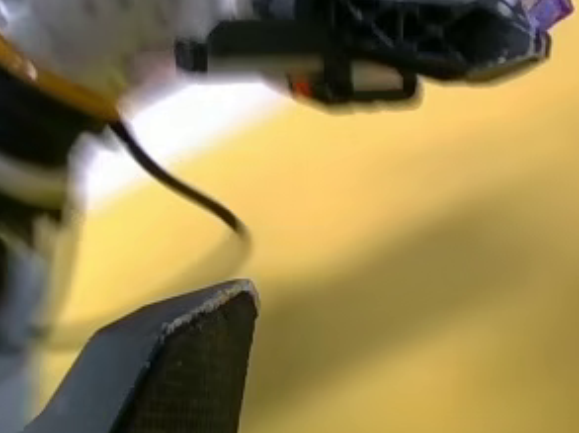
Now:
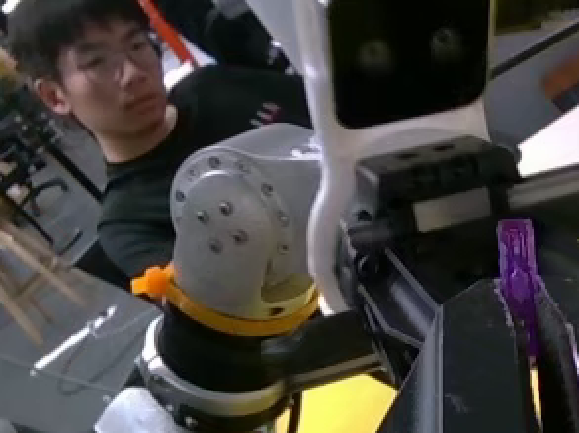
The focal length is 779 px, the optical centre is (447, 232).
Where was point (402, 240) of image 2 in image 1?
moved
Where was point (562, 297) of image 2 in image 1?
on the gripper
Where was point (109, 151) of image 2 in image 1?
out of view
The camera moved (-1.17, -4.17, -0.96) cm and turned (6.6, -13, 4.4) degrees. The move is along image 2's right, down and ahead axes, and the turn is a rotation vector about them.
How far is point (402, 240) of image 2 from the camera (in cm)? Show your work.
Same point in image 1: it moved, so can't triangulate
Depth by eye ≈ 18.2 cm
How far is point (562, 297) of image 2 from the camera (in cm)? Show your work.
Same point in image 1: it moves with the camera, so can't triangulate
Depth by eye ≈ 8.8 cm
